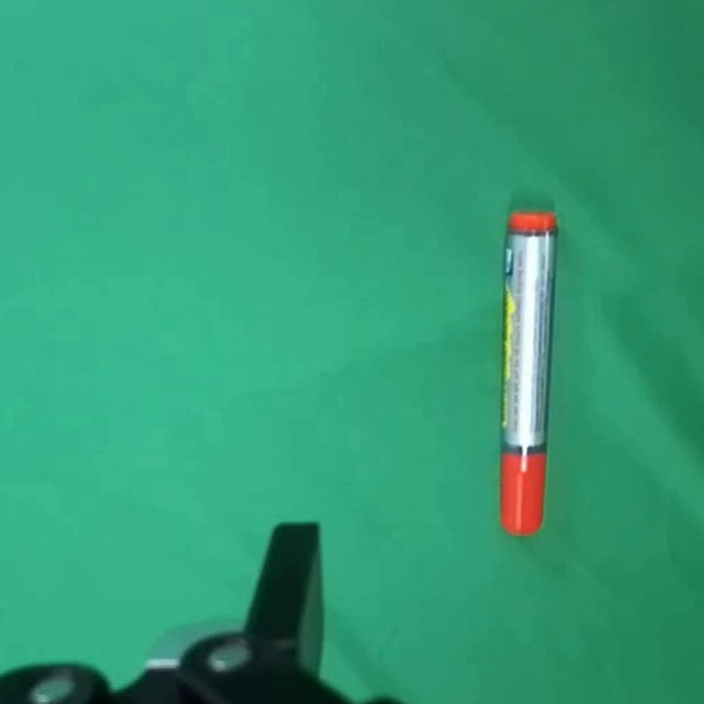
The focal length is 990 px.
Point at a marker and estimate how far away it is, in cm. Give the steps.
Pixel: (531, 238)
Opposite edges: (517, 534), (532, 213)
Apparent size = √((532 - 517)² + (534 - 213)²) = 321 px
Actual size ≈ 12.9 cm
Depth = focal length · actual size / apparent size = 990 · 12.9 / 321 = 39.8 cm
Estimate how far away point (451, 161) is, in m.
0.368
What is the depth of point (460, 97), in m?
0.361
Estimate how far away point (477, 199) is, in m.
0.372
